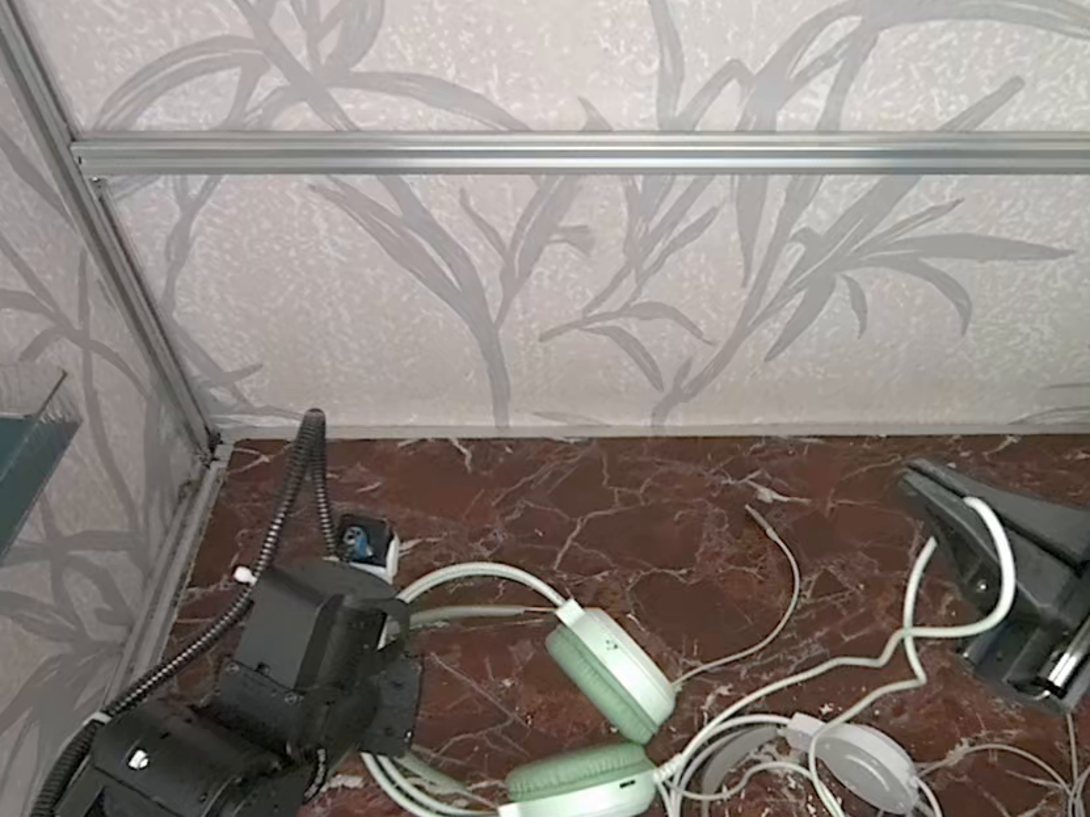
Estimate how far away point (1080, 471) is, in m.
1.217
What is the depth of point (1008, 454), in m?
1.224
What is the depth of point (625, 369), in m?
1.209
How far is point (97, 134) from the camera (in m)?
0.957
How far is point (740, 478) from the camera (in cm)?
119.6
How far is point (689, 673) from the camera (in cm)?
101.5
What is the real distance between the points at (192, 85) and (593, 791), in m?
0.772
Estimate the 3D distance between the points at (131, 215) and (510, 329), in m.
0.421
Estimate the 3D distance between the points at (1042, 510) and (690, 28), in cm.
68.8
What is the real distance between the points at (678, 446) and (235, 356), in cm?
55.5
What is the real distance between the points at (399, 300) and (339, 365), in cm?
13.8
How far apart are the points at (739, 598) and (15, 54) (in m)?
0.868
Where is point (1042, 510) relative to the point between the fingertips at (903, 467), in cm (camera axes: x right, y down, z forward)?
4.9, 1.9, -2.3
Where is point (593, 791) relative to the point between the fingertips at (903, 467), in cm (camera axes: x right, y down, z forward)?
-13.8, 20.0, 22.5
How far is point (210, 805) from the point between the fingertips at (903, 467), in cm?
33.3
